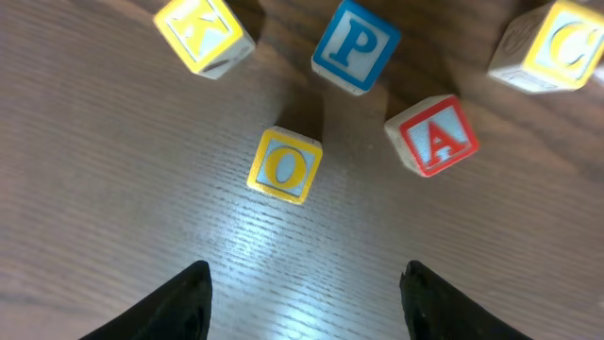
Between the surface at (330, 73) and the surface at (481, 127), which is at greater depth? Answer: the surface at (481, 127)
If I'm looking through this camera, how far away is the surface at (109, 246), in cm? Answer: 19.0 centimeters
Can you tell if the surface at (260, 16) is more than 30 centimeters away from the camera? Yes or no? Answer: no
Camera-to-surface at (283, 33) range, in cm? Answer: 16.4 centimeters
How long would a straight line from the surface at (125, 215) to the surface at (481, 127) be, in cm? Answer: 21.5 centimeters
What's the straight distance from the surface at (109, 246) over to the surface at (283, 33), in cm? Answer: 16.5 centimeters
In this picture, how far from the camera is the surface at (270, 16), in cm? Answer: 16.3 centimeters
